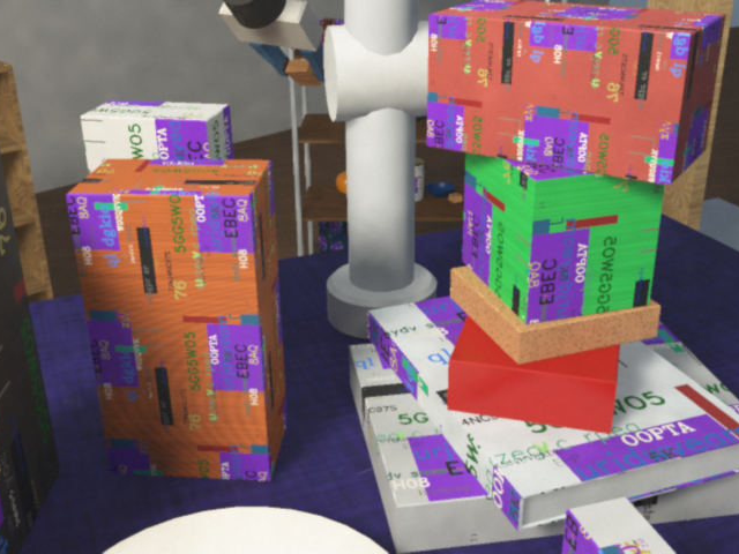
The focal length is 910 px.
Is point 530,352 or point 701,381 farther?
point 701,381

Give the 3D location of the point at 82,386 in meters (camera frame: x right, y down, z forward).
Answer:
(-0.200, 0.076, 0.626)

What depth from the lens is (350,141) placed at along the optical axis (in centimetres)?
64.1

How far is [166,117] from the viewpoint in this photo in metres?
0.579

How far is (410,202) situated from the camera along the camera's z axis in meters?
0.660

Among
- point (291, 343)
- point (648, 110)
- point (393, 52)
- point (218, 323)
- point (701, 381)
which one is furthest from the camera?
point (291, 343)

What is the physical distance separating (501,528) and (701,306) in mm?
335

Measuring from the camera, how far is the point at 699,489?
1.596ft

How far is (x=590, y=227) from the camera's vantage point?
0.464 meters

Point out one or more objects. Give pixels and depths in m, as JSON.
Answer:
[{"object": "block", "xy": [301, 73], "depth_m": 1.078}, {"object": "box", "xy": [184, 314], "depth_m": 0.485}]

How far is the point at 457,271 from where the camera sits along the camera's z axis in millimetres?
540

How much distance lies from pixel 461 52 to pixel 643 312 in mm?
171

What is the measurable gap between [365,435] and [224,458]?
0.091 m

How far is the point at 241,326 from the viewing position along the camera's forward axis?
485 millimetres

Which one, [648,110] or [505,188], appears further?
[505,188]

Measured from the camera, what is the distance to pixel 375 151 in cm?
63.1

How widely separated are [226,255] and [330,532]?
0.500 ft

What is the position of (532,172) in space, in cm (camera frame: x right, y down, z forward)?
(8.1, -5.2, 45.3)
